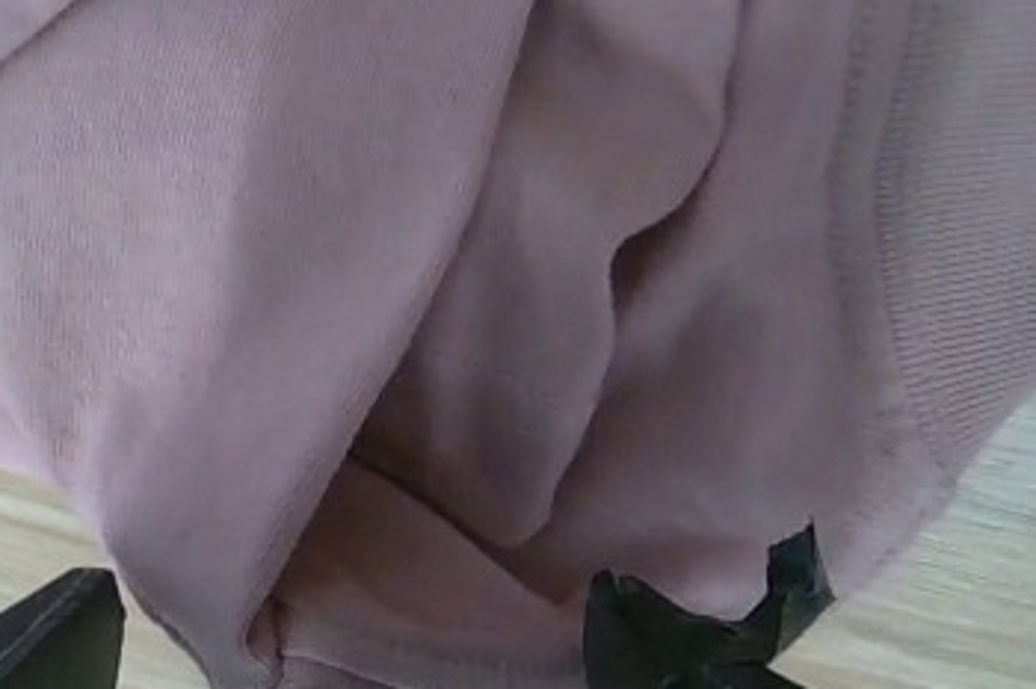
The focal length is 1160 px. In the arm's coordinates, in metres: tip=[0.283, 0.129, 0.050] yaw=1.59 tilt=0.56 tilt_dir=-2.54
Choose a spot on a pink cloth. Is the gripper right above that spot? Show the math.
Pink cloth: at (466, 181)
Going straight down, the gripper lands at: (381, 551)
Error right in the image ≈ 0.009 m
Error up in the image ≈ 0.051 m
Image right, in the arm's axes = (cos(yaw), sin(yaw)) = (cos(1.59), sin(1.59)) = (-0.019, 1.000)
Image up, in the arm's axes = (-sin(yaw), cos(yaw)) = (-1.000, -0.019)
Move = error right × image right + error up × image up = 0.009 × (-0.019, 1.000) + 0.051 × (-1.000, -0.019) = (-0.051, 0.008) m
Target = tip + move = (0.283, 0.129) + (-0.051, 0.008) = (0.232, 0.137) m
Distance to move = √((-0.051)² + 0.008²) = 0.052 m
Lined up (within 0.02 m)? 0.052 ≥ 0.02, so no
